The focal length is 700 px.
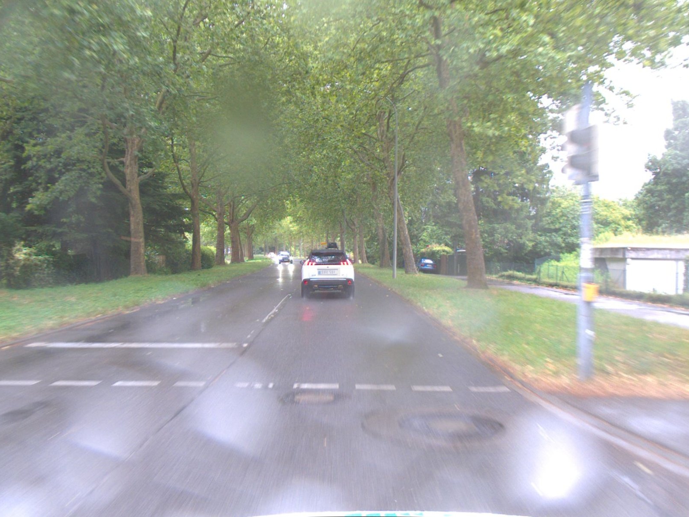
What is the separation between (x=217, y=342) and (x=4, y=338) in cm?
339

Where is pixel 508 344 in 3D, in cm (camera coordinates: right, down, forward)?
(241, 119, 1014)

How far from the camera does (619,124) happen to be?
69.1ft

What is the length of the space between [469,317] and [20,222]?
28.8 meters

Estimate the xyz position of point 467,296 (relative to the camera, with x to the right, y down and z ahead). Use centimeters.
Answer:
(343, 100, 1923)

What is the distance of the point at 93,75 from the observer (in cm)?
1545

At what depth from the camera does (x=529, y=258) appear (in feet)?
171

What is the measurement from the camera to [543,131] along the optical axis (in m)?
24.1

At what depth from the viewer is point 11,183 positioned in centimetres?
4193

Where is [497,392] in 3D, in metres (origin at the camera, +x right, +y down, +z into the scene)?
(1.71, 1.43, 7.72)

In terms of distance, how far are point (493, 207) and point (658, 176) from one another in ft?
65.7

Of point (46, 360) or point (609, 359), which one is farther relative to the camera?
point (46, 360)

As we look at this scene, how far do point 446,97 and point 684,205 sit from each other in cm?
4696

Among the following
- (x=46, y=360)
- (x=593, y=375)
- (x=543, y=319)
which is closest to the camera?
(x=593, y=375)

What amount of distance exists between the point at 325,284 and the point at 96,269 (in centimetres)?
2609

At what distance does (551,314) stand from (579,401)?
793 cm

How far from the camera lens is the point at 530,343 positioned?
1044cm

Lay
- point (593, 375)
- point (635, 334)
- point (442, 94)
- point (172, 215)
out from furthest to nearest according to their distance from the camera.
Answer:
point (172, 215) → point (442, 94) → point (635, 334) → point (593, 375)

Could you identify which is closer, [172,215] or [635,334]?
[635,334]

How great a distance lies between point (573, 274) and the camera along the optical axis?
125ft

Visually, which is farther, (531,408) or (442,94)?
(442,94)

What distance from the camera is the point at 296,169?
2556 inches

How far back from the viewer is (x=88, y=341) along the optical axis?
11.5m
